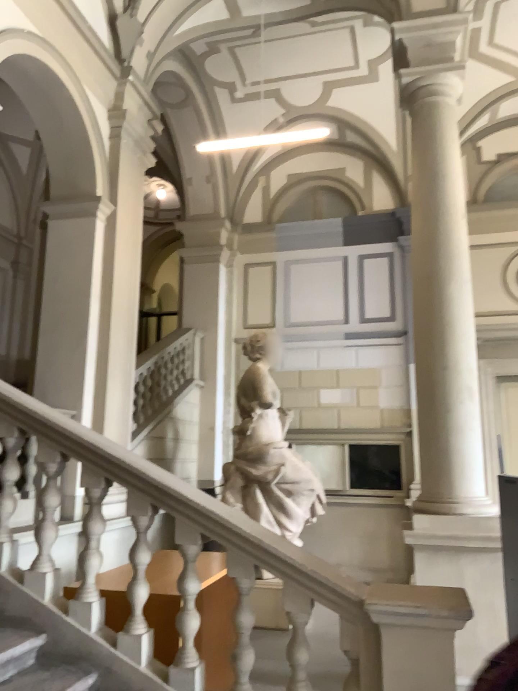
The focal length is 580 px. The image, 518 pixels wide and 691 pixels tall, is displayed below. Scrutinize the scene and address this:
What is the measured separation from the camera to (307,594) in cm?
266

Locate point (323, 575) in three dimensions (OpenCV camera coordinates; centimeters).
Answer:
(30, 107, 262)

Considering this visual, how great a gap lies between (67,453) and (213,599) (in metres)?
1.04

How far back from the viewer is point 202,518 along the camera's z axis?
279cm

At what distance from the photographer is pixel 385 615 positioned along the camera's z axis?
8.04 feet

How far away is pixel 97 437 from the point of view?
2994mm

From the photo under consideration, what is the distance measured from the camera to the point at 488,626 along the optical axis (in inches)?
113

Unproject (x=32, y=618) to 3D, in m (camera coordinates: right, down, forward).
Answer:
(-1.12, 1.39, 2.88)

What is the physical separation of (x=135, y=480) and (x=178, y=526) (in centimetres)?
34

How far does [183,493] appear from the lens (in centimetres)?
282

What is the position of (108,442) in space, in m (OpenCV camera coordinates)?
(-0.77, 0.54, 2.98)

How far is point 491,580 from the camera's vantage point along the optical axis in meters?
2.97

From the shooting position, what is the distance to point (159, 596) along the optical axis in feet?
9.59

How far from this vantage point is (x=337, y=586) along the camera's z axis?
2.56 meters
